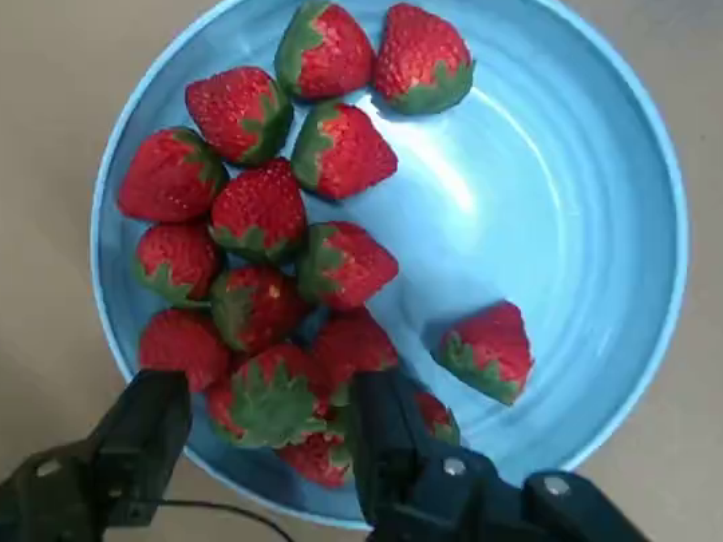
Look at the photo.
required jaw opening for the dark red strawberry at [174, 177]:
30mm
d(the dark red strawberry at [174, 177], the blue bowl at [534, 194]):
126mm
